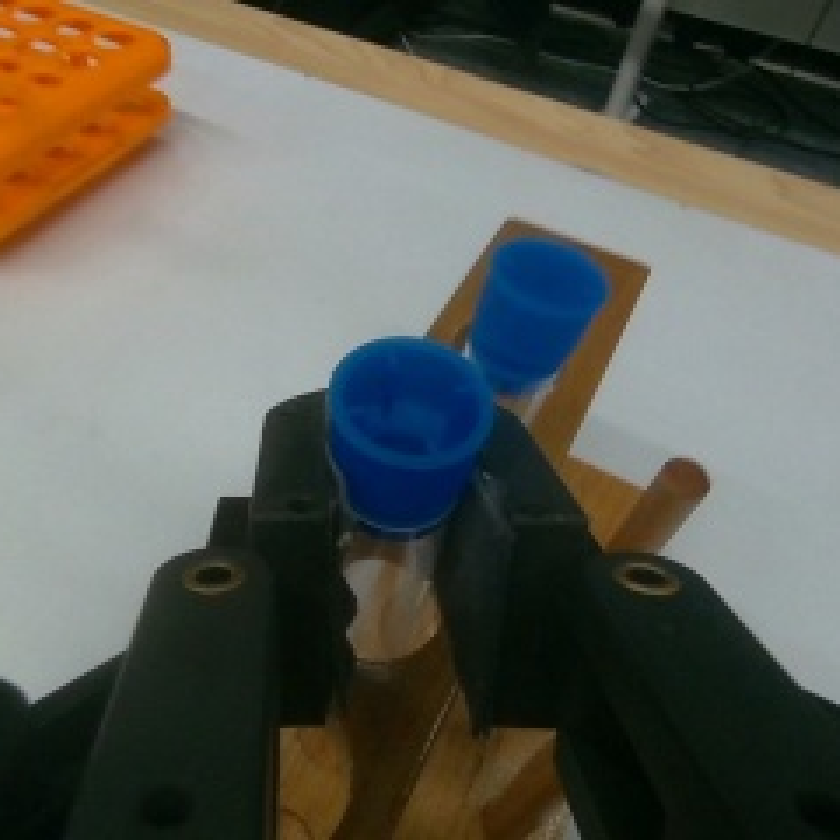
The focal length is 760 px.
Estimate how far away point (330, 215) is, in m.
0.32
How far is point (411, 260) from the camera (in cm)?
30.5
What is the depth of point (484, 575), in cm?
8.0
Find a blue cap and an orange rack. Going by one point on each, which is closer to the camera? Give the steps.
Blue cap: at (544, 292), depth: about 10.3 cm
Orange rack: at (50, 64), depth: about 30.1 cm
Comparison: 10.3 < 30.1
Closer: blue cap
